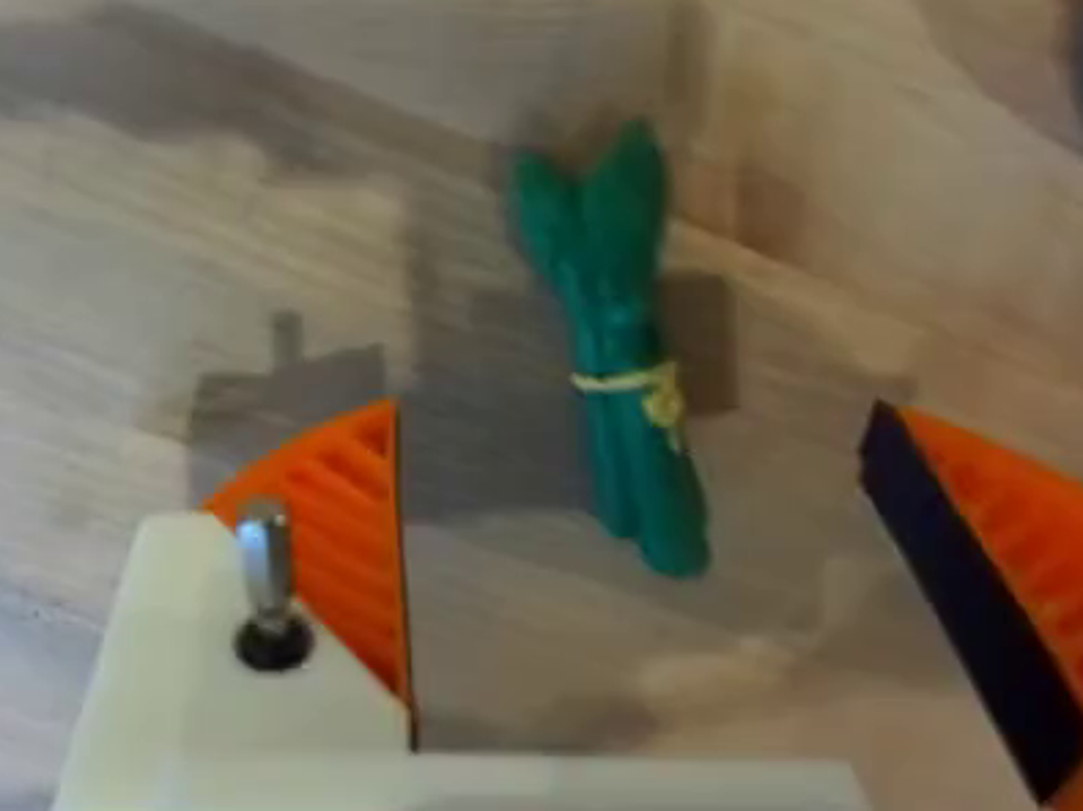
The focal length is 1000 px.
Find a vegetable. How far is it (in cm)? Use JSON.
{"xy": [615, 338], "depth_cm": 22.0}
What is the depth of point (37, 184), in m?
0.219
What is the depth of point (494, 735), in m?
0.262
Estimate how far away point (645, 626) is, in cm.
26.0
